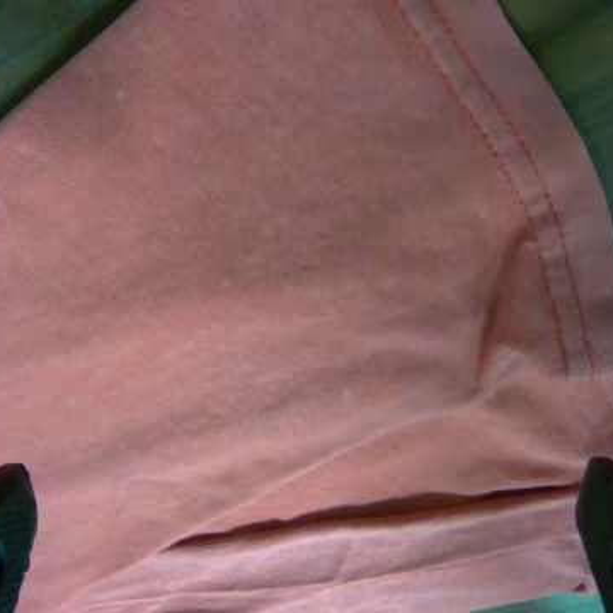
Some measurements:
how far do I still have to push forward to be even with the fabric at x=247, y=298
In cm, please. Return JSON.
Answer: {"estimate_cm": 7.7}
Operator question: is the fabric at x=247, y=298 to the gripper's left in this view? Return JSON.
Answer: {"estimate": true}
